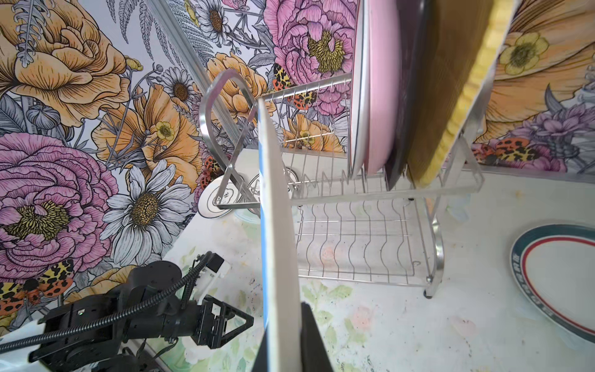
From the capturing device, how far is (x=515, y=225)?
443 mm

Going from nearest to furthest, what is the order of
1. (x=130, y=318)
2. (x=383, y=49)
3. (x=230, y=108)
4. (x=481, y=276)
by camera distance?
(x=383, y=49)
(x=130, y=318)
(x=481, y=276)
(x=230, y=108)

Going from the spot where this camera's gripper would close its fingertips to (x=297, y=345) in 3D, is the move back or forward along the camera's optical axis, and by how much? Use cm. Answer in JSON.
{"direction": "back", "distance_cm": 2.5}

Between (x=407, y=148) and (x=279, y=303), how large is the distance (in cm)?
19.7

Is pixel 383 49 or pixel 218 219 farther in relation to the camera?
pixel 218 219

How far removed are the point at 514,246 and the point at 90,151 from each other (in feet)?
3.269

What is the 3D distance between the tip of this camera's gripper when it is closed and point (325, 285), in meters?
0.425

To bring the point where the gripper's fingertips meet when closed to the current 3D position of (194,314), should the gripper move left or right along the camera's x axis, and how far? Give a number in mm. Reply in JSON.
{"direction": "left", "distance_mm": 173}

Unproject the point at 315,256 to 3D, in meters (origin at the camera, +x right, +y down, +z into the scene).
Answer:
(0.061, 0.147, 0.534)

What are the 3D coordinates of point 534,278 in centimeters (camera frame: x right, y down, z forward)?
(45.2, 14.5, 38.7)

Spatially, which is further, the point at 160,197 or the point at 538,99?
the point at 160,197

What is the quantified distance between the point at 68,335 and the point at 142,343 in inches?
13.15

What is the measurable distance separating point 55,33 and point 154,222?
0.487 m

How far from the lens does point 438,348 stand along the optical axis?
1.218 feet

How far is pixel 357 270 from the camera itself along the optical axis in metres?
0.485

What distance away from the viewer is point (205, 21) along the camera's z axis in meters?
0.612

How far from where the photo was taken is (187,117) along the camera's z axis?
739mm

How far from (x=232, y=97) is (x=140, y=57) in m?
0.289

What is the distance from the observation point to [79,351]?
27.1 cm

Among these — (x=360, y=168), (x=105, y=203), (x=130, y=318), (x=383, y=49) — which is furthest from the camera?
(x=105, y=203)

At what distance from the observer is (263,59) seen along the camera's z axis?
62.1cm

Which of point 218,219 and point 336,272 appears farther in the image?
point 218,219

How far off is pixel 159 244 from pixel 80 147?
1.134ft

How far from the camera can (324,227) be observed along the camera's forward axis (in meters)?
0.572

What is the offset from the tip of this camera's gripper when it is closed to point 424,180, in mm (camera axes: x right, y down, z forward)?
(133, -64, 114)

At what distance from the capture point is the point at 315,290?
48.6 cm

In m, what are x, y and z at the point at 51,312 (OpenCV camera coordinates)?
(-0.336, 0.154, 0.290)
